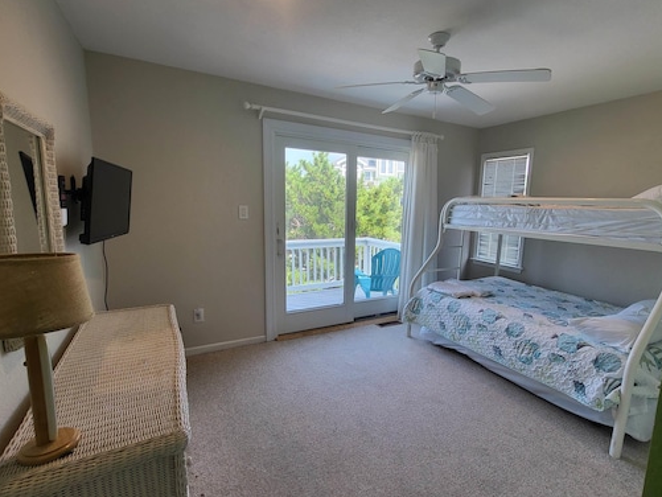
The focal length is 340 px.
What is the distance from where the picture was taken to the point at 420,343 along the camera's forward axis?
3.19 metres

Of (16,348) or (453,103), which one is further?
(453,103)

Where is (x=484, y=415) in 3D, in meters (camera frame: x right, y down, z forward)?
(1.00, 1.08, 2.08)

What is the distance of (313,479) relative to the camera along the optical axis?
1.64 metres

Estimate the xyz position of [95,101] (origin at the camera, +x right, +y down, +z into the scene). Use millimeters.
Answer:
(-1613, -1019, 2509)

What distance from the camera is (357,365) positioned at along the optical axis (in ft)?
9.07

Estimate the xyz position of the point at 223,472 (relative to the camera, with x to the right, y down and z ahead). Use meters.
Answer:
(-0.52, 1.12, 1.70)

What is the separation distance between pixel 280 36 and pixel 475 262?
337cm

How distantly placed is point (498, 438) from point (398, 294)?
2.20 meters

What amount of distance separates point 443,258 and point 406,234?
0.72m

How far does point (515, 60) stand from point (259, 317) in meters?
2.91

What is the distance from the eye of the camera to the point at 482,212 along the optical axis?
9.47 feet

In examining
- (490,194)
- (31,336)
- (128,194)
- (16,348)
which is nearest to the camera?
(31,336)

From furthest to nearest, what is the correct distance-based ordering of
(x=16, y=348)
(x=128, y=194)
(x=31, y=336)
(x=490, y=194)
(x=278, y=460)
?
(x=490, y=194) > (x=128, y=194) > (x=278, y=460) > (x=16, y=348) > (x=31, y=336)

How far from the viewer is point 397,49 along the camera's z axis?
219 centimetres

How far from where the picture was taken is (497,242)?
381 centimetres

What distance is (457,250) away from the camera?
423 centimetres

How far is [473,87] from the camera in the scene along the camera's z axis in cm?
285

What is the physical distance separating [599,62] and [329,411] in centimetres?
296

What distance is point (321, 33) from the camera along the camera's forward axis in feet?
6.72

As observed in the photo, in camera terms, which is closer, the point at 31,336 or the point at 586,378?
the point at 31,336

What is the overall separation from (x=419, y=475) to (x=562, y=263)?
280 centimetres

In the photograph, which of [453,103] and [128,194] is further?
[453,103]
